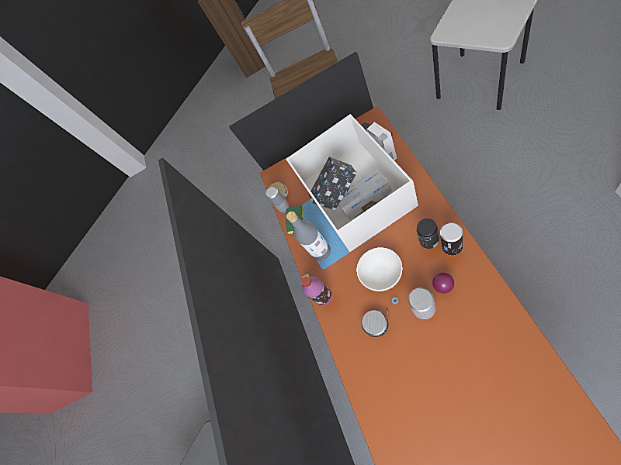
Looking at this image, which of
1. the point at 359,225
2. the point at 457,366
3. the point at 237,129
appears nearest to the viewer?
the point at 457,366

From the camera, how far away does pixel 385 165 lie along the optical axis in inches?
56.31

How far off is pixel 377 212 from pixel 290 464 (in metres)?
0.86

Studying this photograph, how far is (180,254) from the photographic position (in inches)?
48.98

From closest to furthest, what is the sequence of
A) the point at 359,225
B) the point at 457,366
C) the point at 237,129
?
the point at 457,366 → the point at 359,225 → the point at 237,129

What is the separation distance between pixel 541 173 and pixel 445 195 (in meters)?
0.50

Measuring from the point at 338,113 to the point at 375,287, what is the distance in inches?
35.35

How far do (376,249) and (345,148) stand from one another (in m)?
0.49

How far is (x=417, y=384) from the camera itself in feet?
3.76

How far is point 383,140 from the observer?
4.501 ft

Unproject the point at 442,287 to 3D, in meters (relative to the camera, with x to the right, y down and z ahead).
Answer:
(0.407, 0.172, 1.182)

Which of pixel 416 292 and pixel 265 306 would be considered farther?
pixel 265 306

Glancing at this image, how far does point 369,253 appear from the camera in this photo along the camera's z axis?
4.342 feet

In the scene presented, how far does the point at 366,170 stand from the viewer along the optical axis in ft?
5.01

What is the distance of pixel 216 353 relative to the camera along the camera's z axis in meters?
1.13

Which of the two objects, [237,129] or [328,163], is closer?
[328,163]

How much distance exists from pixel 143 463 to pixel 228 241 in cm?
145.5

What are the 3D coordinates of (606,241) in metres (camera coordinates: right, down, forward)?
(1.416, 0.043, 1.826)

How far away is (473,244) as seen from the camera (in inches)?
49.68

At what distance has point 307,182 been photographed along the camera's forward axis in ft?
5.25

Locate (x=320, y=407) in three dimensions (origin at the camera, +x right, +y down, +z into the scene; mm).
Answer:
(48, 804, 1754)

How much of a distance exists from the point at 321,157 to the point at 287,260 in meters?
0.98

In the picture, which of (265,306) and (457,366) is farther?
(265,306)
